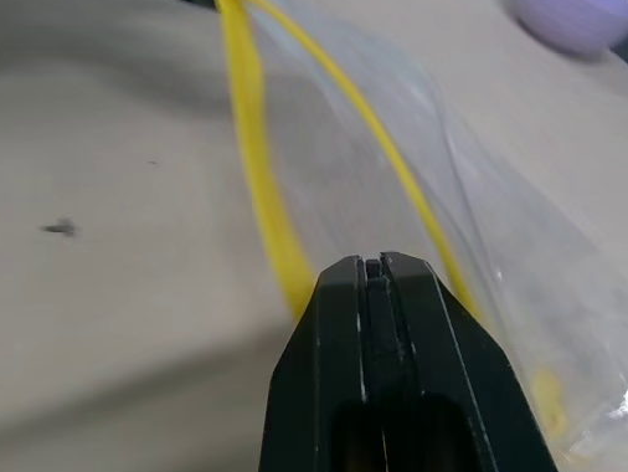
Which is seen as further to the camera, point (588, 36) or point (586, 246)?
point (588, 36)

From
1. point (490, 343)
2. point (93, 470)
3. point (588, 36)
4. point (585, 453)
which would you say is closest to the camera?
point (490, 343)

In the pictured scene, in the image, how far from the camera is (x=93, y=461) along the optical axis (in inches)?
4.49

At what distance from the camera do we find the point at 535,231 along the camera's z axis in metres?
0.238

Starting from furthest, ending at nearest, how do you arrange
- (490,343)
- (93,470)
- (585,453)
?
(585,453)
(93,470)
(490,343)

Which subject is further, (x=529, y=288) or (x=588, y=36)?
(x=588, y=36)

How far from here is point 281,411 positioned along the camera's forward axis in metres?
0.062

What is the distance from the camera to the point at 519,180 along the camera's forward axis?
265 mm

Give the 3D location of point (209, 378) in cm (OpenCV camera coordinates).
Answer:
(-2.9, 3.9, 13.7)

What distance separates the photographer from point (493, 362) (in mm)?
64

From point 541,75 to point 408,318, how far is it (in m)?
0.397

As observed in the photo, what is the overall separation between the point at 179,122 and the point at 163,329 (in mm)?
91

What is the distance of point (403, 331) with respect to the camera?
2.69 inches

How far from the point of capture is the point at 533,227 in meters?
0.240

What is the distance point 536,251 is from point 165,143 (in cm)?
17.1

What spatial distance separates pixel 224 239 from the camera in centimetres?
16.9

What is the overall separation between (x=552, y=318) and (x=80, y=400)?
6.98 inches

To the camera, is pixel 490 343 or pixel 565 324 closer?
pixel 490 343

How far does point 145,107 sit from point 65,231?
6.8 centimetres

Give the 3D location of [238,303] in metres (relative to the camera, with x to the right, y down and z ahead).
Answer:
(-0.023, 0.021, 0.155)

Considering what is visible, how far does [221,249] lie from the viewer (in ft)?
0.544

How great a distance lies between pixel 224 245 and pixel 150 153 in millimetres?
46

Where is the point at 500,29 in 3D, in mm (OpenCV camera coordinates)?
(168, -186, 435)
